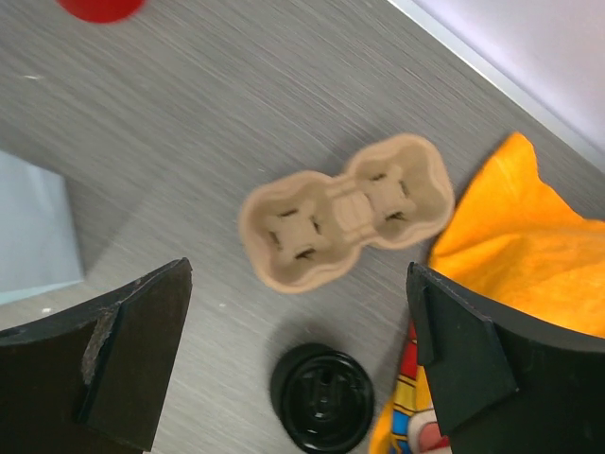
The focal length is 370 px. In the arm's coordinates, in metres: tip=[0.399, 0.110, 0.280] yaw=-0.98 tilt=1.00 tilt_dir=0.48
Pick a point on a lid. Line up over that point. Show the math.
Lid: at (321, 397)
Where the gripper would land: (263, 269)
Gap right in the image ~ 0.057 m
Gap up in the image ~ -0.119 m
Image right, in the arm's axes = (cos(yaw), sin(yaw)) = (cos(-0.98), sin(-0.98)) = (0.557, -0.830)
Image up, in the arm's axes = (-sin(yaw), cos(yaw)) = (0.830, 0.557)
Move = gap right * image right + gap up * image up = 0.057 * (0.557, -0.830) + (-0.119) * (0.830, 0.557) = (-0.067, -0.114) m
Goal = tip + move = (0.399, 0.110) + (-0.067, -0.114) = (0.332, -0.004) m
Length of the move = sqrt((-0.067)**2 + (-0.114)**2) = 0.132 m
Lined up to begin with (within 0.02 m)? 0.132 >= 0.02, so no
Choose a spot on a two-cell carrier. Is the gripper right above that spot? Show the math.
Two-cell carrier: at (345, 213)
Where the gripper would land: (263, 269)
Gap right in the image ~ 0.076 m
Gap up in the image ~ 0.054 m
Image right, in the arm's axes = (cos(yaw), sin(yaw)) = (cos(-0.98), sin(-0.98)) = (0.557, -0.830)
Image up, in the arm's axes = (-sin(yaw), cos(yaw)) = (0.830, 0.557)
Move = gap right * image right + gap up * image up = 0.076 * (0.557, -0.830) + 0.054 * (0.830, 0.557) = (0.087, -0.033) m
Goal = tip + move = (0.399, 0.110) + (0.087, -0.033) = (0.486, 0.077) m
Length of the move = sqrt(0.087**2 + (-0.033)**2) = 0.093 m
Lined up (within 0.02 m)? 0.093 >= 0.02, so no
